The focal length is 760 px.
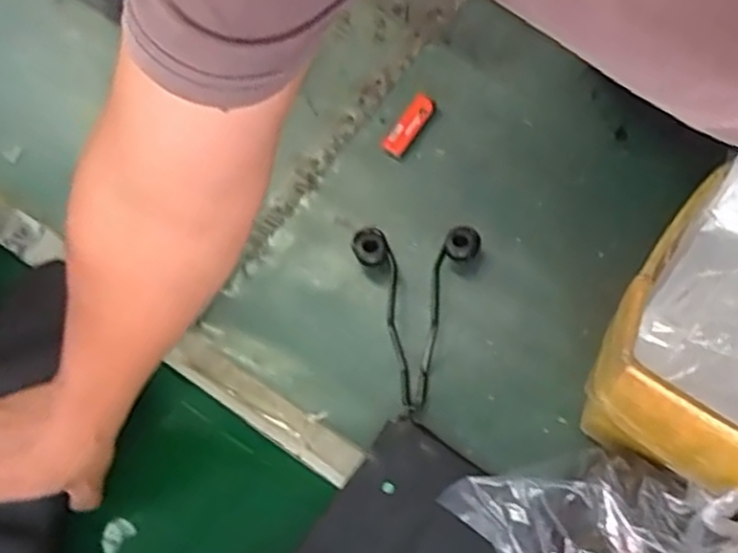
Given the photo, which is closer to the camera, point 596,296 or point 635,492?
point 635,492

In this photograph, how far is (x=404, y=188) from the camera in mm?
814

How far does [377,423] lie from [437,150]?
0.972 ft

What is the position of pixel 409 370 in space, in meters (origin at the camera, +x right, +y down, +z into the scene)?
(0.043, 0.093, 0.728)

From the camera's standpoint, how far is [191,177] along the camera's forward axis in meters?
0.418

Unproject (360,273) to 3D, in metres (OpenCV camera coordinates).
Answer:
(-0.002, 0.000, 0.792)

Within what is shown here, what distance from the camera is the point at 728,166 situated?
65.8cm

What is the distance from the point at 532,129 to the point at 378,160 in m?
0.168

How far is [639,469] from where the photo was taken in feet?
1.961

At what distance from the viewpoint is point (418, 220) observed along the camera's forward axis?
790 mm

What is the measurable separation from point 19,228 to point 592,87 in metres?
0.614

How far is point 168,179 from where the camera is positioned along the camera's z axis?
41.8cm

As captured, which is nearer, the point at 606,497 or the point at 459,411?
the point at 606,497

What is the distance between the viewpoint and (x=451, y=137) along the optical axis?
82.6cm

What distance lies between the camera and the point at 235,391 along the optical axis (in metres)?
0.745

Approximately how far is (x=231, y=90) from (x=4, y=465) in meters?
0.435

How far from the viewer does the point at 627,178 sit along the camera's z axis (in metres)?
0.767

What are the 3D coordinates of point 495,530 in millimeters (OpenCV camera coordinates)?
(111, 220, 624)

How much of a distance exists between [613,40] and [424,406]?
0.438 metres

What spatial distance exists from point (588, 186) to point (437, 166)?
0.522ft
